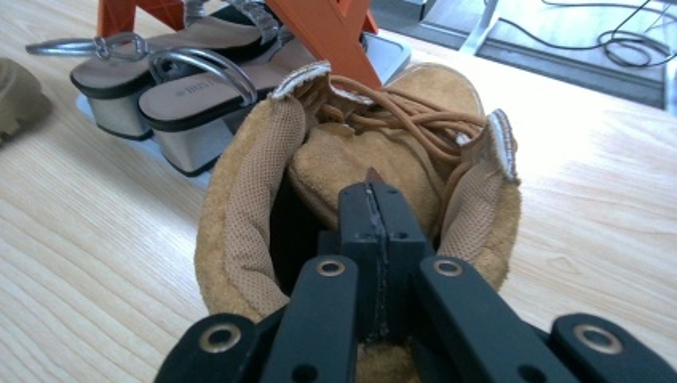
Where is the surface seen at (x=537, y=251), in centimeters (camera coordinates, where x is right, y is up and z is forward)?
(14.2, -4.3, 24.5)

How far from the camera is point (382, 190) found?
121mm

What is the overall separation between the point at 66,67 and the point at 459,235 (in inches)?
17.60

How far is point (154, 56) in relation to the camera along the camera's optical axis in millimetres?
244

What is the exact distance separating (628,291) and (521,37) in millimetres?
1615

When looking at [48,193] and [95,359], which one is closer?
[95,359]

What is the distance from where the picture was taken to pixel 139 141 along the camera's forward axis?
291 millimetres

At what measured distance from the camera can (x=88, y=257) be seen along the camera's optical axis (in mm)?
243

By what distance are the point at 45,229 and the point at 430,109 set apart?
0.29m

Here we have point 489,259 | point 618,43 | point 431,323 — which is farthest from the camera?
point 618,43

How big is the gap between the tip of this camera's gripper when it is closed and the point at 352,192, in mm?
10

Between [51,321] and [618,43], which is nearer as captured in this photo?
[51,321]

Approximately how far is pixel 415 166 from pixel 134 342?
0.20 m

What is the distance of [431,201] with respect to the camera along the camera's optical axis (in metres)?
0.18

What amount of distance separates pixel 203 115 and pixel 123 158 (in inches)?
4.25

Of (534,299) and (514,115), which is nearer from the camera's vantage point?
(534,299)

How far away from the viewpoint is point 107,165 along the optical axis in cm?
29.2

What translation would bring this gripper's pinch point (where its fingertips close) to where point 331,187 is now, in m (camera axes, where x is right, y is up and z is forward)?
(-0.011, 0.008, 0.021)

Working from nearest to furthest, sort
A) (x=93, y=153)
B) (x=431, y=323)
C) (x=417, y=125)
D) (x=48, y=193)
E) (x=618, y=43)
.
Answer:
(x=431, y=323) → (x=417, y=125) → (x=48, y=193) → (x=93, y=153) → (x=618, y=43)

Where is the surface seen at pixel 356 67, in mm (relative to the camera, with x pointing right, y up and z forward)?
(15, 93, 262)

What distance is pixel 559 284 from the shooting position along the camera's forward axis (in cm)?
23.1

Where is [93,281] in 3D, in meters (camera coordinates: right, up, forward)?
(-0.165, -0.061, 0.233)

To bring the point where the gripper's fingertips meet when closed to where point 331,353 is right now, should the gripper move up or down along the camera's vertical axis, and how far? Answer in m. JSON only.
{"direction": "down", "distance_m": 0.018}

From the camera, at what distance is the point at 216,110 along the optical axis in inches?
9.76

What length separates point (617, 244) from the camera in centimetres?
24.8

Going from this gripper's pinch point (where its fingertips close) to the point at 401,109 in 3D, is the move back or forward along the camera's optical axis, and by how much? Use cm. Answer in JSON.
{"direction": "forward", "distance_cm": 8.0}

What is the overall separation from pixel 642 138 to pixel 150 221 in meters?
0.42
